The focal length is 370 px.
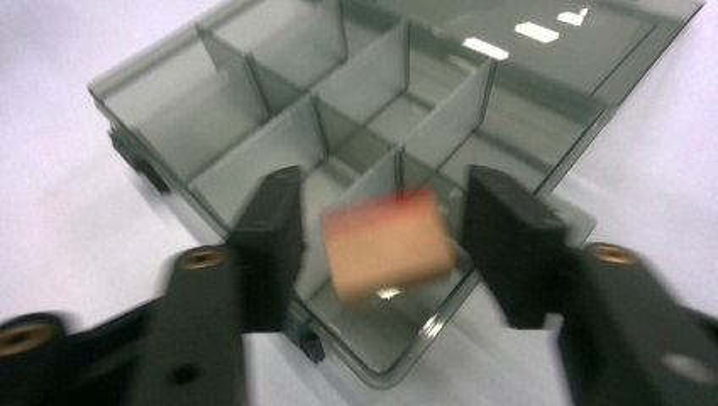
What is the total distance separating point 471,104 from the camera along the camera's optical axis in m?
0.165

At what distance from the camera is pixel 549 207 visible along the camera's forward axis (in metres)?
0.078

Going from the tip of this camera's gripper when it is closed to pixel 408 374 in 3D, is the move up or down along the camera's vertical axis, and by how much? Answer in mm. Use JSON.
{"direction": "down", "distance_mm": 56}

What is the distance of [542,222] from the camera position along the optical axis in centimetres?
7.1

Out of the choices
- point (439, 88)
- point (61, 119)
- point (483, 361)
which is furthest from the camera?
point (61, 119)

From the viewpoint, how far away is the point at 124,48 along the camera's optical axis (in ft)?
0.894

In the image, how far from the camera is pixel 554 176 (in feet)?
0.406

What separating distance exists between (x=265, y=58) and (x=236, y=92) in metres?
0.023

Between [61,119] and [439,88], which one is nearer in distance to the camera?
[439,88]

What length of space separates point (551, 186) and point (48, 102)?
308mm

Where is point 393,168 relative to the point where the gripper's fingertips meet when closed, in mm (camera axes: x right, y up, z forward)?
(5, 20, 29)

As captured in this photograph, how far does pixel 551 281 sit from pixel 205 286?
6.6cm

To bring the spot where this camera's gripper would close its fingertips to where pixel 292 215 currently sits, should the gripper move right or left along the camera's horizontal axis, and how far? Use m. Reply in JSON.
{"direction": "left", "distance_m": 0.024}

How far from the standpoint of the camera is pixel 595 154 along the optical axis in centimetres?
17.4

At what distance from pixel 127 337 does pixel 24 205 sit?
200mm

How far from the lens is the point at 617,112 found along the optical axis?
18.5 cm

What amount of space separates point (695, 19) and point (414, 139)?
0.209m

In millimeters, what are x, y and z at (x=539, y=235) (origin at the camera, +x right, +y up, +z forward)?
(34, -6, 70)

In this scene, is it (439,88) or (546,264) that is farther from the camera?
(439,88)

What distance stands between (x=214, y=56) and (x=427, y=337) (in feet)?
0.622

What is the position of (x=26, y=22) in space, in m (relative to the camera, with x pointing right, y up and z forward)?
(-0.281, 0.152, 0.310)

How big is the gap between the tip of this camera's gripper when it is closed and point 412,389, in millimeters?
64

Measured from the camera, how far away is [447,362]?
0.134 metres

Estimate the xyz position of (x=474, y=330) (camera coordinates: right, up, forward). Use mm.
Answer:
(44, -49, 139)

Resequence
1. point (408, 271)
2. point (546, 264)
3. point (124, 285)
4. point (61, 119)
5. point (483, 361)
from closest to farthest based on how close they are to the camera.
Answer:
point (546, 264)
point (408, 271)
point (483, 361)
point (124, 285)
point (61, 119)

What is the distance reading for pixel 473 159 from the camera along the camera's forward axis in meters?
0.180

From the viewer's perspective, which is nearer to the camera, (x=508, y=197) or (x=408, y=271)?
(x=508, y=197)
